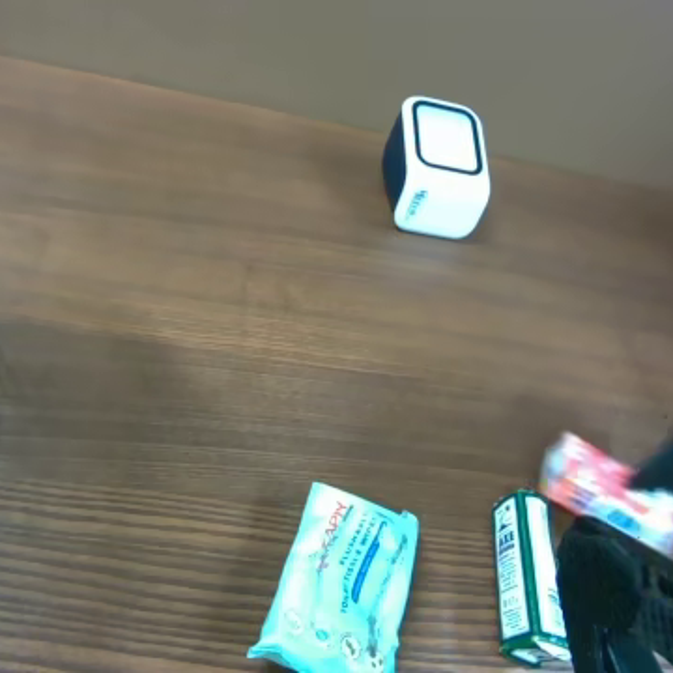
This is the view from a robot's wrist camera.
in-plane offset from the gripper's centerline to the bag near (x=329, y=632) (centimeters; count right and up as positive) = [4.0, -19.8]
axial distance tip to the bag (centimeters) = 13.9
